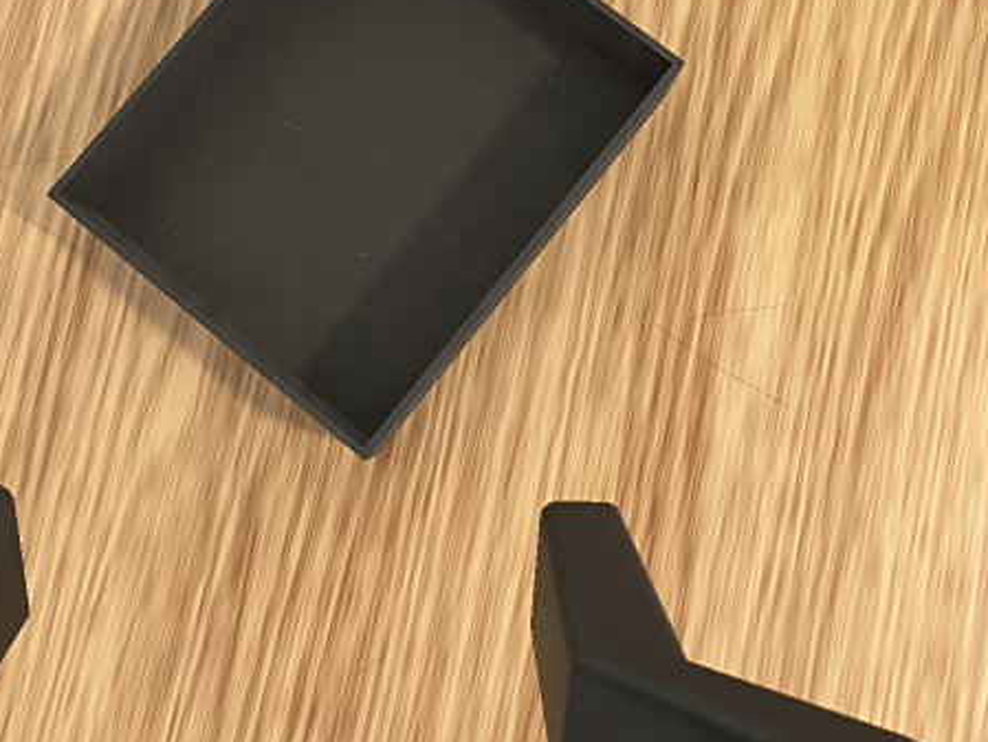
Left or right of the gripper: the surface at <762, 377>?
The surface at <762, 377>? right.

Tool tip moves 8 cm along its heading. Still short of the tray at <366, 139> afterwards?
yes

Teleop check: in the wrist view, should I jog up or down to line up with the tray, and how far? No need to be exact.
Moving 2 cm up aligns it.

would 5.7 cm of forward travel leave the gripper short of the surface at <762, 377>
yes

